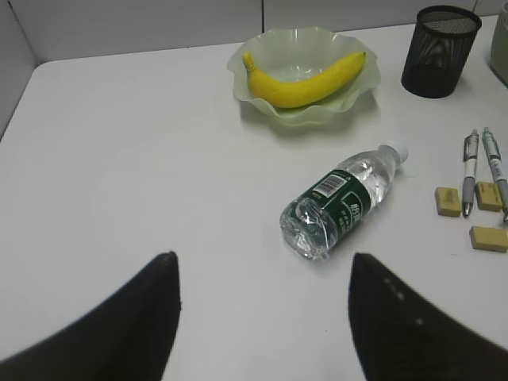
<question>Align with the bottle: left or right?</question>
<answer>right</answer>
